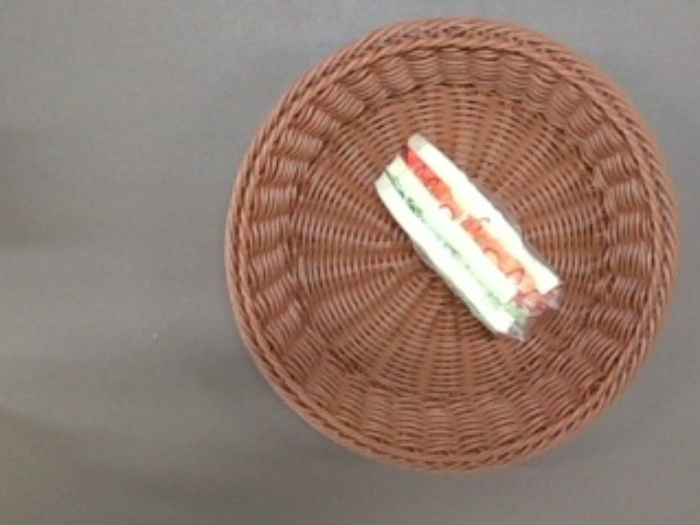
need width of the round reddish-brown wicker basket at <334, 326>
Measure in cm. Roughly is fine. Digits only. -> 29
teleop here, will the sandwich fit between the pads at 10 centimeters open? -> Yep.
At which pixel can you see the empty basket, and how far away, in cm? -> Empty basket not visible.
